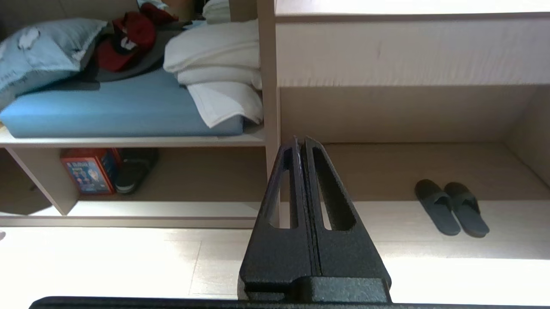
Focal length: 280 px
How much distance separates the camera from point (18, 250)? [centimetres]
Looks like 104.3 centimetres.
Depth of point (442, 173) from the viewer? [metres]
Looks like 1.265 metres.
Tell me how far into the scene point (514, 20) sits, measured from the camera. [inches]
It's about 22.9 inches away.
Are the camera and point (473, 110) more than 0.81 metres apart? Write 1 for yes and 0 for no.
1
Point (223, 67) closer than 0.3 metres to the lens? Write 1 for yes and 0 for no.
0
